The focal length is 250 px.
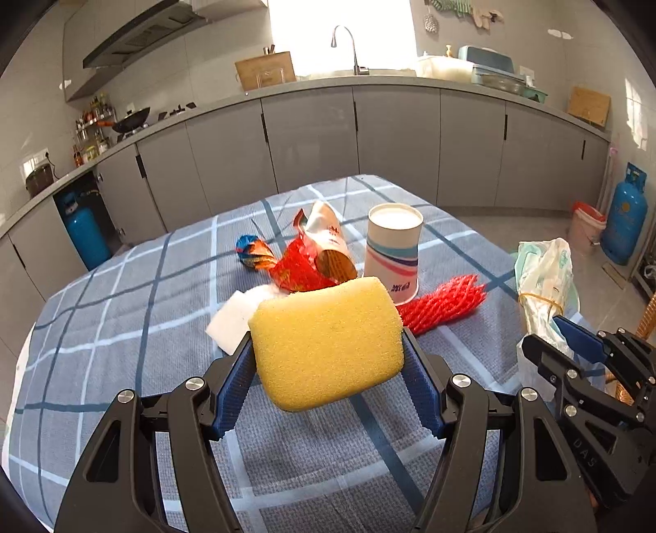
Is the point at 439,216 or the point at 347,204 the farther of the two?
the point at 347,204

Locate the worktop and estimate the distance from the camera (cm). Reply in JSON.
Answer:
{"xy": [122, 328], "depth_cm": 25.6}

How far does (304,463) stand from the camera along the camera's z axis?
13.9 centimetres

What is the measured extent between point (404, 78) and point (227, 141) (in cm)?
90.6

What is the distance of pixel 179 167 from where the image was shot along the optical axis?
3.785ft

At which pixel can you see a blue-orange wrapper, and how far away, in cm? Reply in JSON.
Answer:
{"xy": [254, 252], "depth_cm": 29.7}

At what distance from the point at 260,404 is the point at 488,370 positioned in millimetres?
194

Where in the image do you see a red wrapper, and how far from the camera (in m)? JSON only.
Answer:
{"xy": [305, 264], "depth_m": 0.231}

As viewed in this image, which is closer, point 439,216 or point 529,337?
point 529,337

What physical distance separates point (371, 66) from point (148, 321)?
176.9cm

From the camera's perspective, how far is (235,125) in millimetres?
1036

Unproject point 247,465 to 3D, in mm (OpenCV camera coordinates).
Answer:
(-57, 143, 137)

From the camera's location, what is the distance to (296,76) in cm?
127.4

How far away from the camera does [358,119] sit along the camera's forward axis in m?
1.017

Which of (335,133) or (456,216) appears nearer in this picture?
(335,133)

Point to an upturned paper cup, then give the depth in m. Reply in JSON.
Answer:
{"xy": [393, 250], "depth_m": 0.219}

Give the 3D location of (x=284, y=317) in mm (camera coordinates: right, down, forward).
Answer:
(-18, 21, 108)

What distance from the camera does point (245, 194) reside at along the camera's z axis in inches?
50.09

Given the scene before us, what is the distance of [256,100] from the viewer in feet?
3.147

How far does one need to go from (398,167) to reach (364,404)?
1207mm

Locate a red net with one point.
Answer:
(444, 303)

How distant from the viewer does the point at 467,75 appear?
82.8cm
